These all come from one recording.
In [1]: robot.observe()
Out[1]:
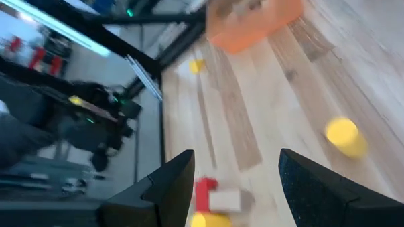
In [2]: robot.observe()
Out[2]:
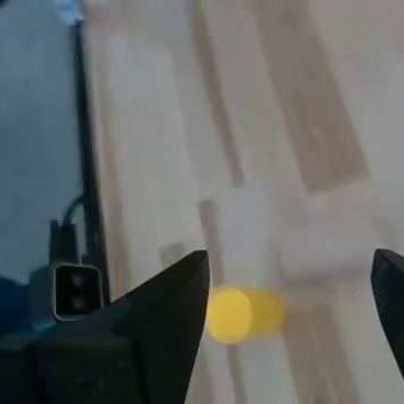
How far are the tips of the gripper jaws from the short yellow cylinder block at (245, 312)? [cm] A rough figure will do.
Roughly 10 centimetres
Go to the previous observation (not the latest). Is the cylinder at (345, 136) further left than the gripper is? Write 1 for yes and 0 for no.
0
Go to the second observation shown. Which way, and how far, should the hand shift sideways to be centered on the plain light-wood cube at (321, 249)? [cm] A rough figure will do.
Right by 3 centimetres
